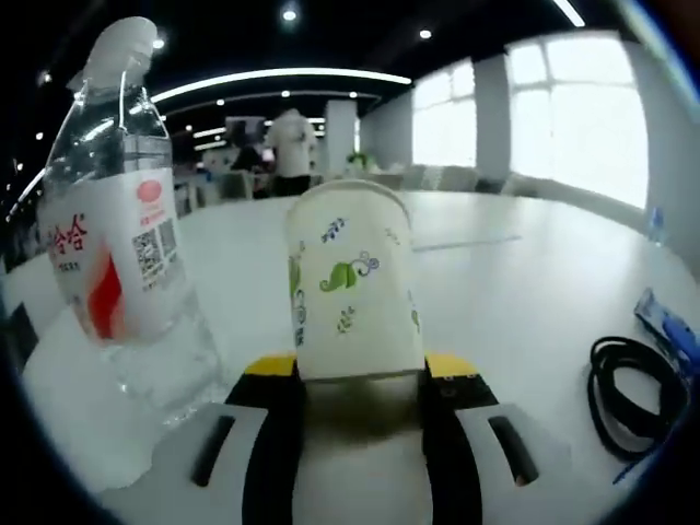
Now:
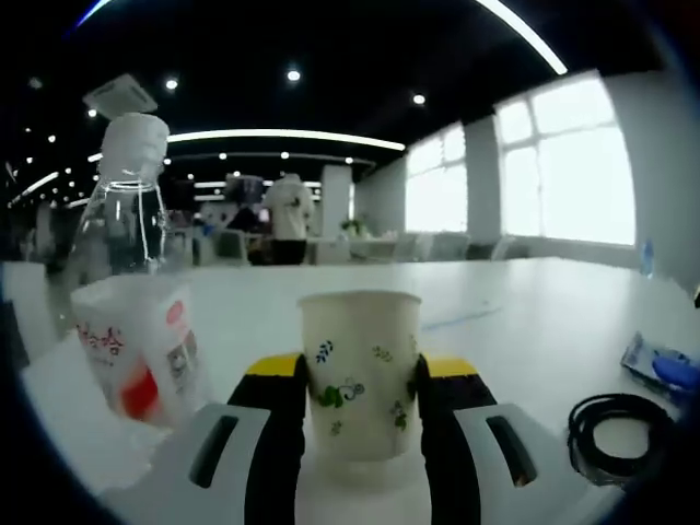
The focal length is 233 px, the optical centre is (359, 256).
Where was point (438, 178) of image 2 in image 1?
[446, 113]
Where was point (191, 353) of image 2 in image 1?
[168, 247]
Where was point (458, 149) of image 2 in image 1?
[467, 85]
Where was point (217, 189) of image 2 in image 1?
[217, 136]
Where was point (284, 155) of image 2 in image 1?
[285, 94]
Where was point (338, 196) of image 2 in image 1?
[343, 130]
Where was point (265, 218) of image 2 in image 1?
[269, 157]
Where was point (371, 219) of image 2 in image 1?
[377, 152]
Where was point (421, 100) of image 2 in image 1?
[428, 34]
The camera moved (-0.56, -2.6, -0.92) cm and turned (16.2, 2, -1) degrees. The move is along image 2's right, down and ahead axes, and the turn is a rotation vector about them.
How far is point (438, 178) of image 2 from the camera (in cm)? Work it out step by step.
Match in image 1: (446, 113)
Lens distortion: too large to triangulate
Estimated depth: about 365.1 cm
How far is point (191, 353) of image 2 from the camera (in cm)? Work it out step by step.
Match in image 1: (168, 247)
Lens distortion: too large to triangulate
Estimated depth: about 6.8 cm
